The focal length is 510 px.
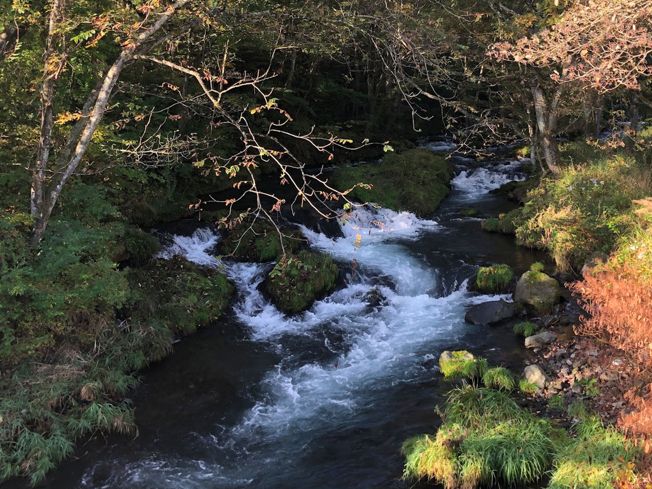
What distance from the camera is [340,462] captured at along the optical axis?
22.9 feet

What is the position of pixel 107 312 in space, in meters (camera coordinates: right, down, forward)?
(-3.98, 1.25, 9.70)

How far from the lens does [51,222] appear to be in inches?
353

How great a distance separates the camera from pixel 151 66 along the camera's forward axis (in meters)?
15.2

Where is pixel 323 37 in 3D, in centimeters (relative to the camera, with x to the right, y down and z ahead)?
(-2, -357, 873)

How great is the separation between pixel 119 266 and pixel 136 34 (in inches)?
251

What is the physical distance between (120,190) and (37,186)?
480 cm

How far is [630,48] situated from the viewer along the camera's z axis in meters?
6.00

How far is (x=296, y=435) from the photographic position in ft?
25.1

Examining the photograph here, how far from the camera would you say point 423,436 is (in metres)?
6.98

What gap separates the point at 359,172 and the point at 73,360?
44.6ft

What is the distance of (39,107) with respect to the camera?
9.92 m

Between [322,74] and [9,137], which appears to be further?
[322,74]

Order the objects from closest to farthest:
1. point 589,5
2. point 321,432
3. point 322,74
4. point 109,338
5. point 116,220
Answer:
point 589,5 → point 321,432 → point 109,338 → point 116,220 → point 322,74

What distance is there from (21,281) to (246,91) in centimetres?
1398

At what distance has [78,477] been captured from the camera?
276 inches

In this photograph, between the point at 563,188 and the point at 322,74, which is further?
the point at 322,74

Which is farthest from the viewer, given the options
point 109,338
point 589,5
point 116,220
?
point 116,220

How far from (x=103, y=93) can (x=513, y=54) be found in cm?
580

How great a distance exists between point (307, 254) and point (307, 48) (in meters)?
5.14

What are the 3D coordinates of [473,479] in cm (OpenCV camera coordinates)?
(179, 285, 598)

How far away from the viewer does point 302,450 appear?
731 centimetres

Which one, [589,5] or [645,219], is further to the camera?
[645,219]
